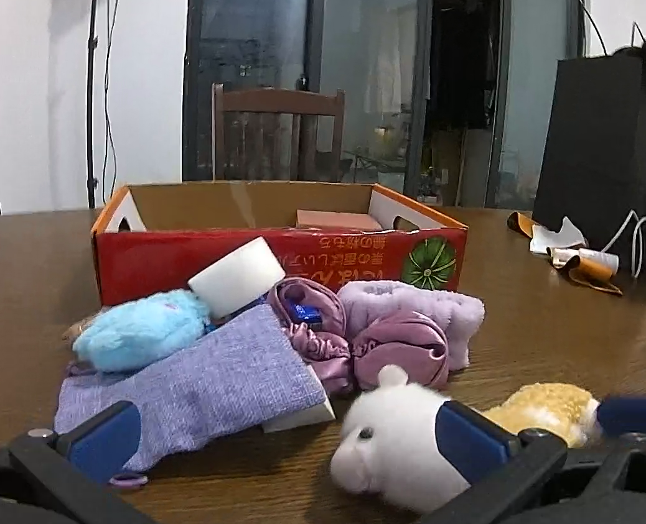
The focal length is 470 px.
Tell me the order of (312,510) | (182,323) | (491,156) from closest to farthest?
(312,510) < (182,323) < (491,156)

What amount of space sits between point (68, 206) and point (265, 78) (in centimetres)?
107.3

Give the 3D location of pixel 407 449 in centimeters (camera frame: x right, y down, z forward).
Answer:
(3.4, 7.4, 17.2)

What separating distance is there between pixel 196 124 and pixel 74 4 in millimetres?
806

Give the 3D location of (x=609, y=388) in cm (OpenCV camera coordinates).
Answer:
(22.1, 9.2, 29.8)

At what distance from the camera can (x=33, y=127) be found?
4.885 feet

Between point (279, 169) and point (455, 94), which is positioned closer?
point (279, 169)

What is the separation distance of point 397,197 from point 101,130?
162.9 centimetres

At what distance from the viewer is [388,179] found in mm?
2440

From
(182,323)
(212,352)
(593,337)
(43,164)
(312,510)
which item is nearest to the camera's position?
(312,510)

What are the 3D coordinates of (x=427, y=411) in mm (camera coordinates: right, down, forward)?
(44, 61, 183)

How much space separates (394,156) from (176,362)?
2.299m

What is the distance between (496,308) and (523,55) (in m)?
2.494

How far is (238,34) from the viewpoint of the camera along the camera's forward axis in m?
1.950

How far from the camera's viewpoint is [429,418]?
0.179m

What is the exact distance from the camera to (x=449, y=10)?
106.83 inches

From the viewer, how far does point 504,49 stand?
7.488ft

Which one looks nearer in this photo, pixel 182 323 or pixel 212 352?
pixel 212 352

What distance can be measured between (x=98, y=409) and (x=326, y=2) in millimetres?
2242

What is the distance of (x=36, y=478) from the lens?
6.8cm

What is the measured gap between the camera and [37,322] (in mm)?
323

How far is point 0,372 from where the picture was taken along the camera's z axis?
253mm

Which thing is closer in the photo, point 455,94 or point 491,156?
point 491,156
